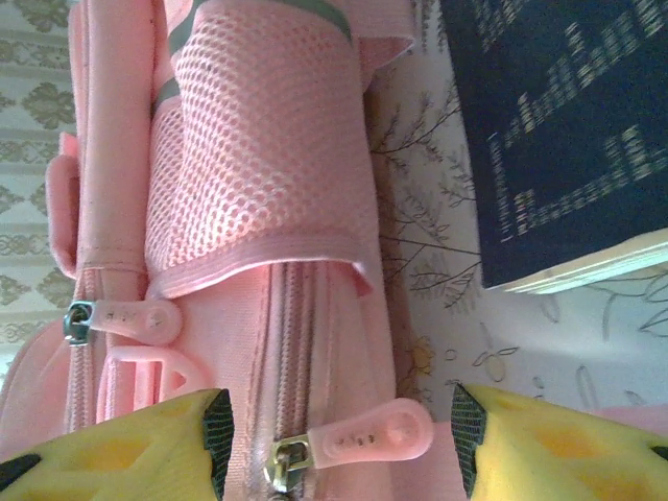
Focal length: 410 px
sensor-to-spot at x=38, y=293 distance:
25 inches
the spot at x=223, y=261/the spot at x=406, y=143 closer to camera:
the spot at x=223, y=261
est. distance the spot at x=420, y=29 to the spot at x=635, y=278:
5 inches
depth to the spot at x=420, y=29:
7 inches
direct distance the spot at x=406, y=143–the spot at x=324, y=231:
4 inches
